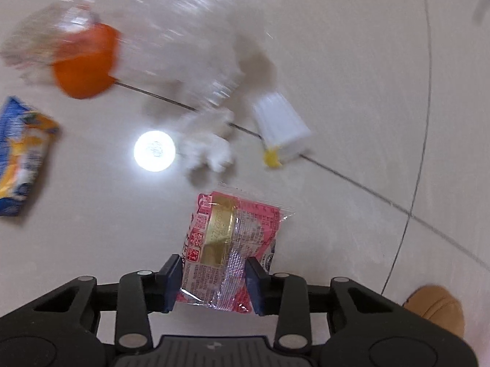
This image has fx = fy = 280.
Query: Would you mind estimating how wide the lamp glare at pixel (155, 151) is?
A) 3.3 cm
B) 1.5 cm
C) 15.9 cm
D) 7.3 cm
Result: A) 3.3 cm
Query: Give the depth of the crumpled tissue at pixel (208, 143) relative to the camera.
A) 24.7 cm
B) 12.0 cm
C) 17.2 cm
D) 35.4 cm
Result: C) 17.2 cm
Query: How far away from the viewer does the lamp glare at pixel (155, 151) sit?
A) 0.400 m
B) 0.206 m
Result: B) 0.206 m
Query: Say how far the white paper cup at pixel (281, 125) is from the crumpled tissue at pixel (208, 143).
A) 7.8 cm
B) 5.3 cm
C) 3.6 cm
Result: B) 5.3 cm
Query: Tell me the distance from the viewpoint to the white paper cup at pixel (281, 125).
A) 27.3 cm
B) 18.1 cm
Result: B) 18.1 cm
